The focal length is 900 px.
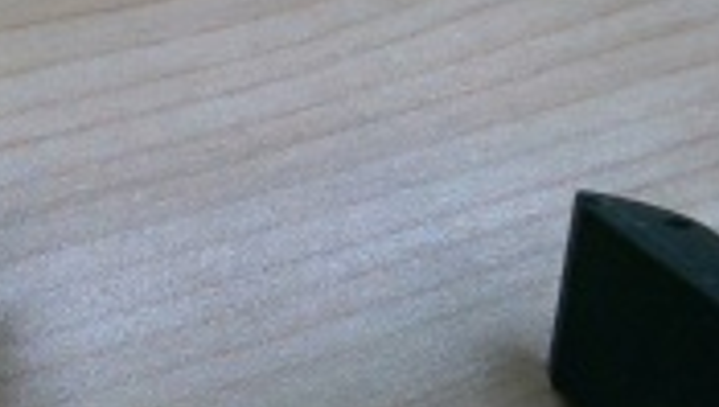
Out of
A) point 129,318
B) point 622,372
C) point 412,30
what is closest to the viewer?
point 622,372

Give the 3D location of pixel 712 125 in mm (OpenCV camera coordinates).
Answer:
(49, -11, 139)

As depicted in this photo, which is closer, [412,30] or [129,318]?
[129,318]

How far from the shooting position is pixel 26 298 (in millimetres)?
108

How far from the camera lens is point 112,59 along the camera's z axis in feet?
0.416

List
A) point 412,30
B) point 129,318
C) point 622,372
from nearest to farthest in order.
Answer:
point 622,372 < point 129,318 < point 412,30

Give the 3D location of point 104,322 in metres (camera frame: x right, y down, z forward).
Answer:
(-0.032, 0.015, 0.109)

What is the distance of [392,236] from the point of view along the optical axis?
12.2 cm

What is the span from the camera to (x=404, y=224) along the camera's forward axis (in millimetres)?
123

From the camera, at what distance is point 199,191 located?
0.120m

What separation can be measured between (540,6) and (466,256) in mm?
46

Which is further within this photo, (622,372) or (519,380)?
(519,380)

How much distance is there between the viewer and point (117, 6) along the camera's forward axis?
131 mm

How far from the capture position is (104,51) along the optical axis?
0.417ft

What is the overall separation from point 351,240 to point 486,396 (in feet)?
0.084

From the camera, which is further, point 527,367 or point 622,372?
point 527,367

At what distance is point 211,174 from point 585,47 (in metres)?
0.061

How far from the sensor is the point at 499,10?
5.66 inches

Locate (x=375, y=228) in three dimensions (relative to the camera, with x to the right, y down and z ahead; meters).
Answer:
(0.002, 0.003, 0.122)

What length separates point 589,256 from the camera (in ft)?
0.299

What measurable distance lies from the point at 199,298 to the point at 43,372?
22 mm

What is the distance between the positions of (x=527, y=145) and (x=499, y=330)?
1.12 inches
